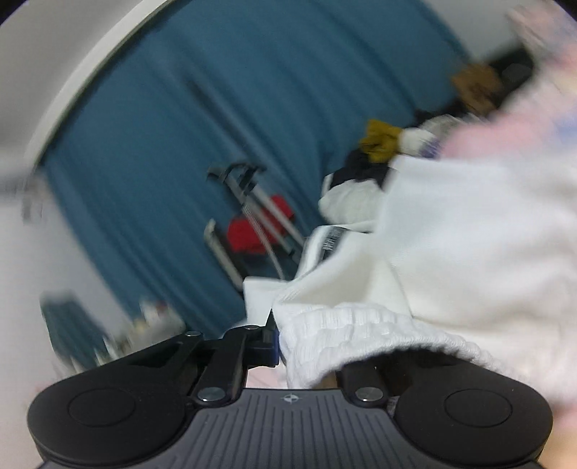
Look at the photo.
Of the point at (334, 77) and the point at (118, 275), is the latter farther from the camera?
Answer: yes
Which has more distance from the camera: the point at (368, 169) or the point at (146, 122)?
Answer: the point at (146, 122)
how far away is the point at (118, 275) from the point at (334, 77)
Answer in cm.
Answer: approx. 206 cm
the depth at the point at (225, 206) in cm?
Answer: approx. 164 cm
